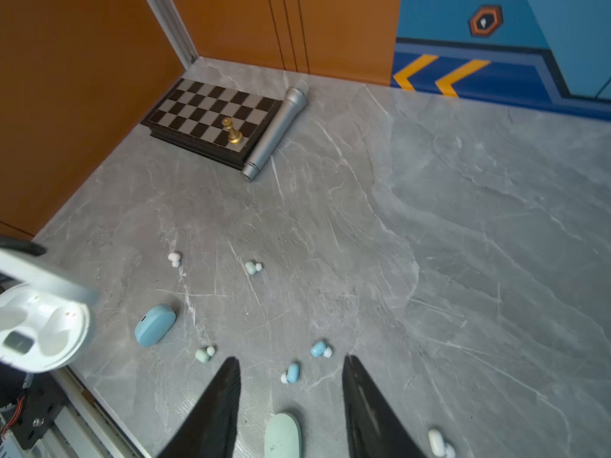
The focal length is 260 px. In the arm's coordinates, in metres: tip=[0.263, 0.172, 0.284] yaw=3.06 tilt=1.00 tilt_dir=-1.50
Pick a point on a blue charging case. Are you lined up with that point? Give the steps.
Blue charging case: pixel (160, 317)
Where the gripper would land if lowered straight down: (337, 374)
Error right in the image ≈ -0.249 m
Error up in the image ≈ 0.070 m
Image right, in the arm's axes = (cos(yaw), sin(yaw)) = (cos(3.06), sin(3.06)) = (-0.997, 0.082)
Image up, in the arm's axes = (-sin(yaw), cos(yaw)) = (-0.082, -0.997)
Move = error right · image right + error up · image up = -0.249 · (-0.997, 0.082) + 0.070 · (-0.082, -0.997) = (0.243, -0.090) m
Goal = tip + move = (0.263, 0.172) + (0.243, -0.090) = (0.506, 0.082) m
Distance to move = √(0.243² + (-0.090)²) = 0.259 m
Lined up (within 0.02 m)? 0.259 ≥ 0.02, so no
